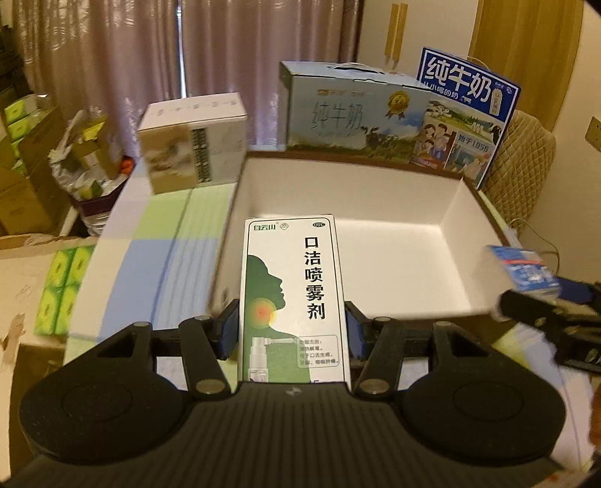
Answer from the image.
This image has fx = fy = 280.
the point at (84, 116) vs the point at (474, 33) nearer camera	the point at (474, 33)
the point at (459, 404) vs the point at (156, 170) nearer camera	the point at (459, 404)
the point at (429, 24) vs the point at (110, 175) nearer camera	the point at (429, 24)
the point at (73, 229) depth estimate	857 mm
the point at (84, 116) / the point at (110, 175) distance	287 mm
d(the point at (429, 24), the point at (459, 404))	913 mm
